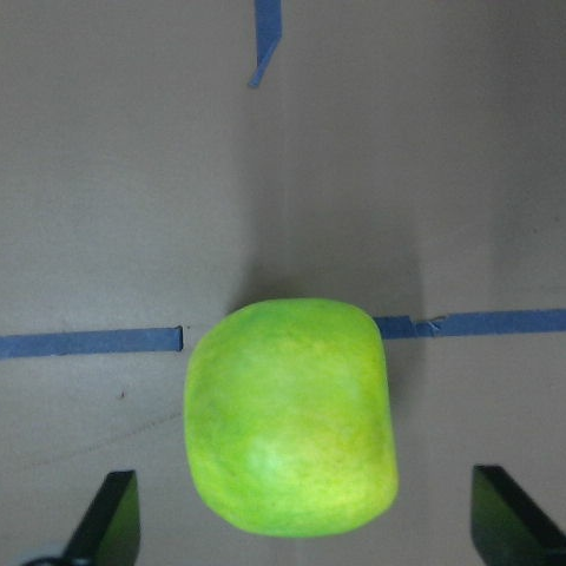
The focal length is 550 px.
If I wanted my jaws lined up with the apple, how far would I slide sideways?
0.3 cm left

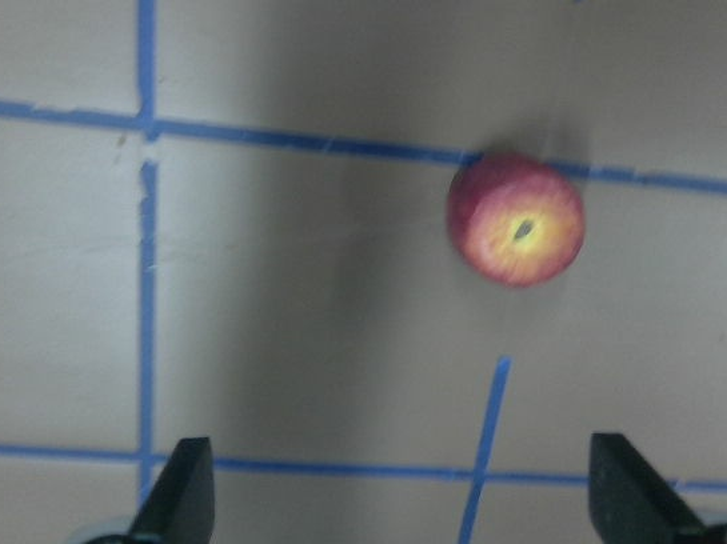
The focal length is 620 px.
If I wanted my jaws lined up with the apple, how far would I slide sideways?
8.7 cm right

